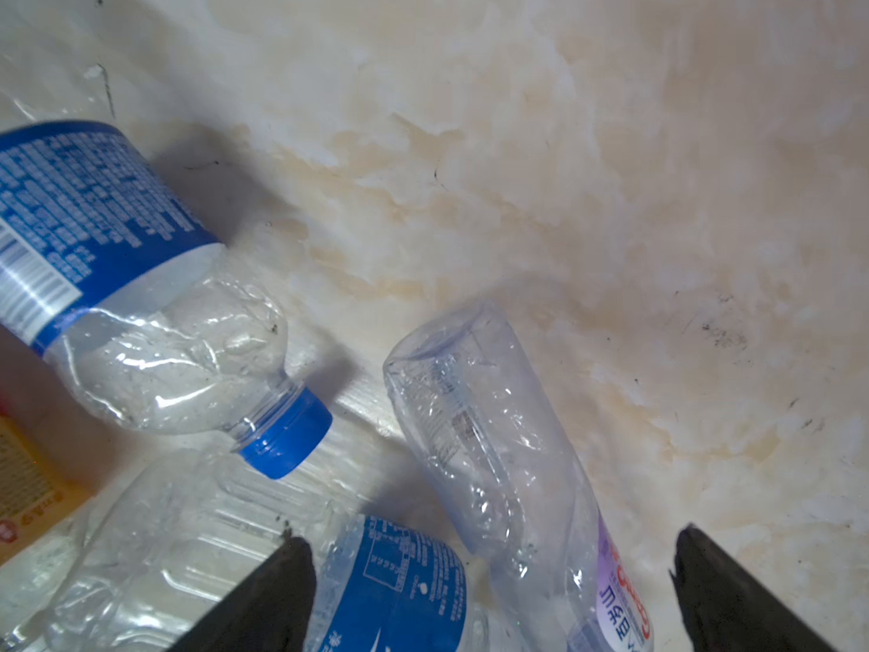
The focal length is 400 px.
How far forward of the tool tip is the blue label at pixel (62, 217), along the tool axis? Use a full sentence. Answer: The axial distance from the jaws to the blue label at pixel (62, 217) is 1.6 in.
How far left or right should I steer the arm to line up with the blue label at pixel (62, 217)? Use a full sentence. Answer: The TCP must translate sideways to align with the blue label at pixel (62, 217), by 4.3 in to the left.
in my own camera frame should I move up or down so I'm pointing straight at the blue label at pixel (62, 217)
Use a full sentence. Answer: To be aimed dead at the blue label at pixel (62, 217), I should move in my camera view up.
